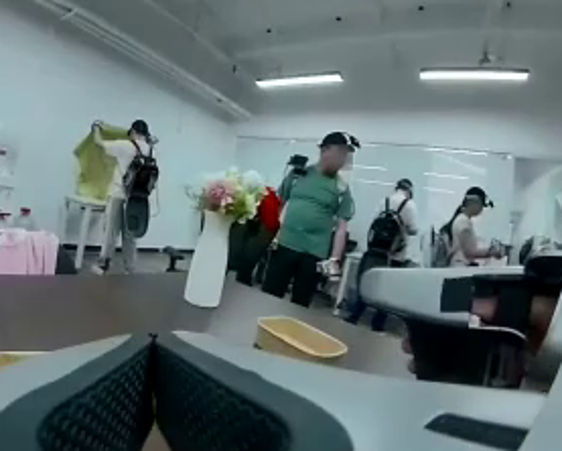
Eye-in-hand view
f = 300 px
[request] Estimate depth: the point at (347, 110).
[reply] 4.847 m.
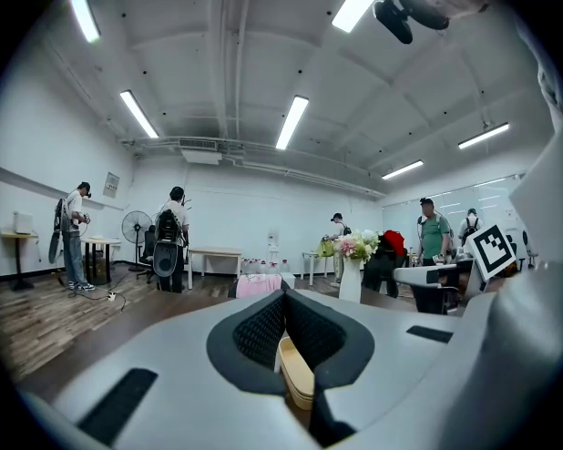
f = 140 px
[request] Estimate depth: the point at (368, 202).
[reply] 4.358 m.
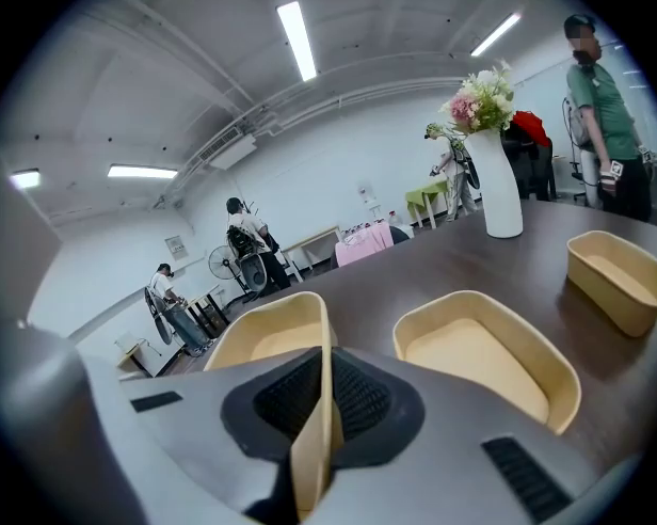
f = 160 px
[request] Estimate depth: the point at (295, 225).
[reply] 3.161 m.
